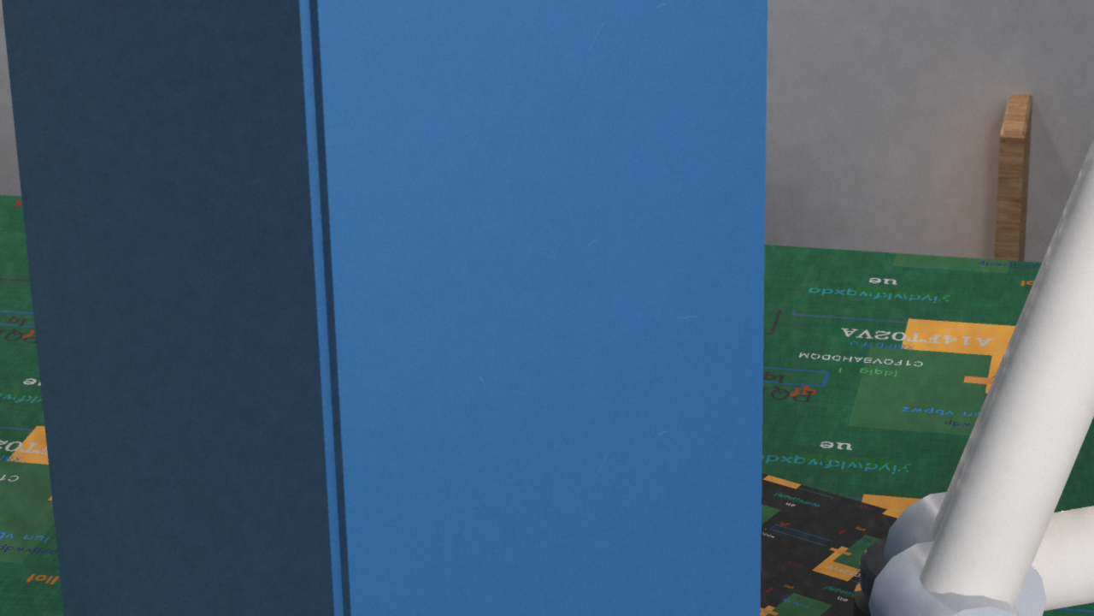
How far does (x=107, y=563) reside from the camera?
4.473ft

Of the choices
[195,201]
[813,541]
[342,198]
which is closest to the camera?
[342,198]

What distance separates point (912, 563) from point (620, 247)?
28.3cm

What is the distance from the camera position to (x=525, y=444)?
1.030 m

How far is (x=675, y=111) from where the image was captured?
1006 millimetres

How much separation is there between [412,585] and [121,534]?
32.8 centimetres

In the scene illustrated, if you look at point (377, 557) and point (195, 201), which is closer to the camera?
point (377, 557)

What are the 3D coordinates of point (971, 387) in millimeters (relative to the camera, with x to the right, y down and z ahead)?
(261, 49, 1737)

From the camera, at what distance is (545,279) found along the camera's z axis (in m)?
1.008

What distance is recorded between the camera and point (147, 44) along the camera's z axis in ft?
3.681

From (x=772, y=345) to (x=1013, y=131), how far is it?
2.064 m

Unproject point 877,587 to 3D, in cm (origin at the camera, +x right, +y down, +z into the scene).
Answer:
(14.5, 12.2, 123.8)

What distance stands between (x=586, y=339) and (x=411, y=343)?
69 millimetres

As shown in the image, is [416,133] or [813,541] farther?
[813,541]

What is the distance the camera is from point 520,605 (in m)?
1.055

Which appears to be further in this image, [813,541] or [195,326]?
[813,541]

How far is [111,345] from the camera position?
127.2cm

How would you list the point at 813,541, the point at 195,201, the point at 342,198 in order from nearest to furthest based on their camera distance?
the point at 342,198, the point at 195,201, the point at 813,541

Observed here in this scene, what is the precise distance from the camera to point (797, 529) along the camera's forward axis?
60.19 inches

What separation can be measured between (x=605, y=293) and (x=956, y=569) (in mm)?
259

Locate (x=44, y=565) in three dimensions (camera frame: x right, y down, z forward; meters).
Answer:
(-0.276, 0.142, 1.552)

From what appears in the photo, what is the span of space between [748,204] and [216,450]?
25.1cm

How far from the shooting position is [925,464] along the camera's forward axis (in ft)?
5.389
